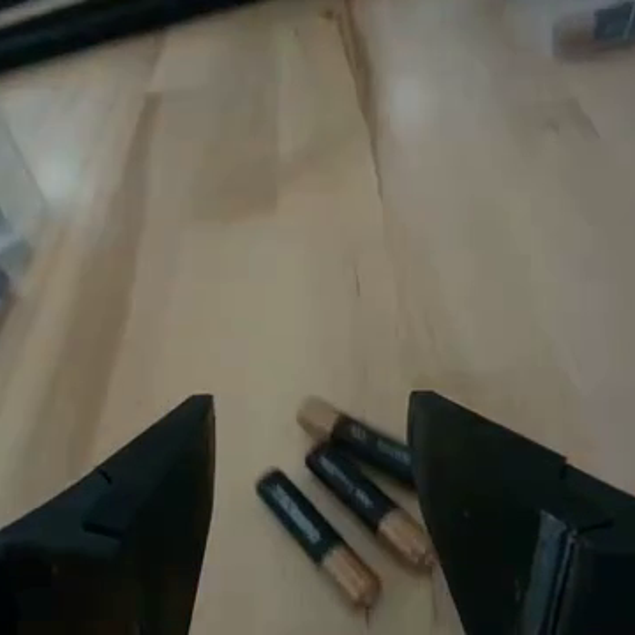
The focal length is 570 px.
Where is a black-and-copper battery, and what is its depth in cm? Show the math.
Position in the image: (306, 522)
Edge pixels: (262, 476), (375, 602)
Apparent size = √((375 − 262)² + (602 − 476)²) = 169 px
True size ≈ 4.5 cm
Depth = focal length × true size ÷ apparent size = 570 × 4.5 ÷ 169 = 15.2 cm
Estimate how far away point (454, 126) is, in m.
0.273
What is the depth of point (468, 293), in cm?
20.4
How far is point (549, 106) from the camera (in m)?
0.264
